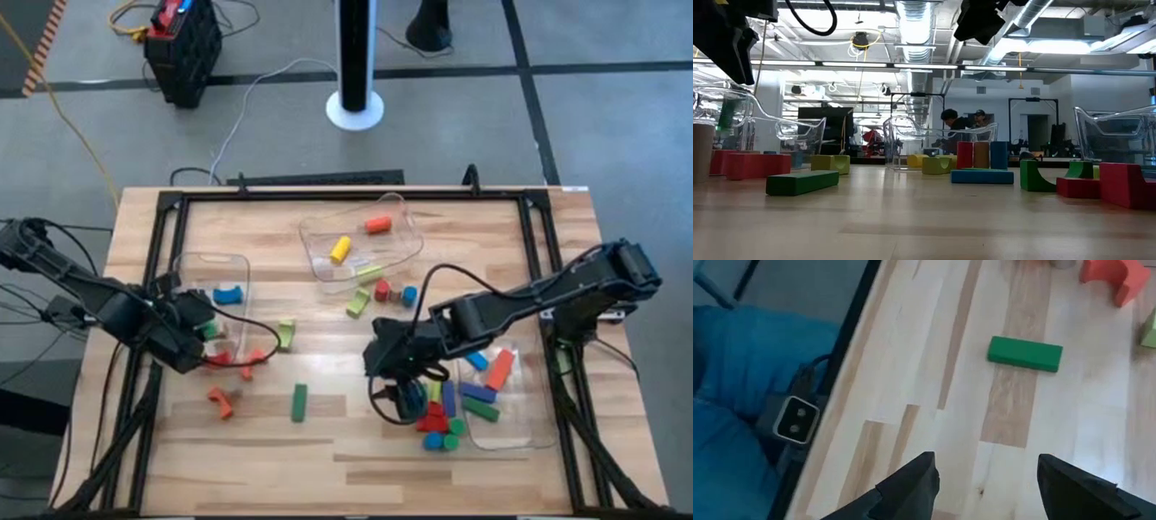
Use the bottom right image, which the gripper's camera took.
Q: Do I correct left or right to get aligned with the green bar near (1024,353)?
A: right
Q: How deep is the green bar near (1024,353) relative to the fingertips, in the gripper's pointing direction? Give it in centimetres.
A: 19.5
